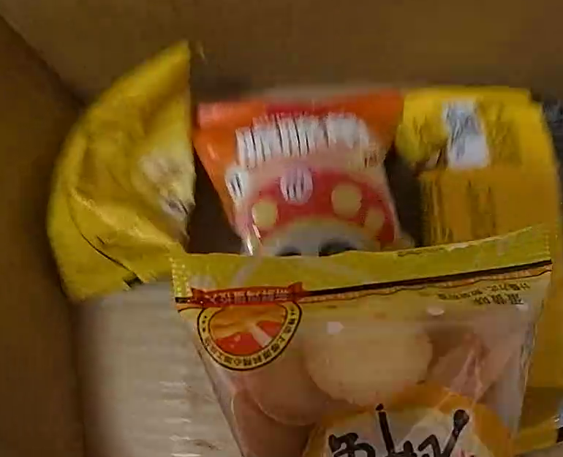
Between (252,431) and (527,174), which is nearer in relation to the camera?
(252,431)

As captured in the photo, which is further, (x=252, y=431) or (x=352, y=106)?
(x=352, y=106)

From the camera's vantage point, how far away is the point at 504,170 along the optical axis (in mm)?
138

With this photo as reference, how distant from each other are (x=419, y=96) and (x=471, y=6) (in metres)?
0.041

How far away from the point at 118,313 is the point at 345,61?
0.132 metres

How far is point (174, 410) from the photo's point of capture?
0.167 m

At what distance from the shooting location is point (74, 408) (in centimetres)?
18.0

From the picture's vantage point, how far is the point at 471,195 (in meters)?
0.138

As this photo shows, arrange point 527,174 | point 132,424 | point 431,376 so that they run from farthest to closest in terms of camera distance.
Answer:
point 132,424, point 527,174, point 431,376

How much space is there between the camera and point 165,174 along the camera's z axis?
6.22 inches

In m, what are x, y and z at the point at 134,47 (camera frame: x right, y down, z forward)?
(-0.054, -0.065, 0.146)

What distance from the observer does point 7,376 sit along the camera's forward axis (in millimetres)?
148

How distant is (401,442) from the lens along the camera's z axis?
7.4cm

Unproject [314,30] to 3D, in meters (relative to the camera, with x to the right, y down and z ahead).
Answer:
(0.008, -0.068, 0.144)

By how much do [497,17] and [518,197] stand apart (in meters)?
0.064

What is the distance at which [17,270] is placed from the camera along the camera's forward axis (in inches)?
6.44

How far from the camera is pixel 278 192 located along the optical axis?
0.142 m

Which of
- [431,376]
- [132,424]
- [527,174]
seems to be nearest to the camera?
[431,376]

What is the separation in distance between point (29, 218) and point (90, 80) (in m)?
0.062

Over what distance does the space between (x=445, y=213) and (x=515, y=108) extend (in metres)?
0.053

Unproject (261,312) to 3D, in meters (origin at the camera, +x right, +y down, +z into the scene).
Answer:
(-0.004, 0.016, 0.086)

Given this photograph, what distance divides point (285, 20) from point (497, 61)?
0.081 meters
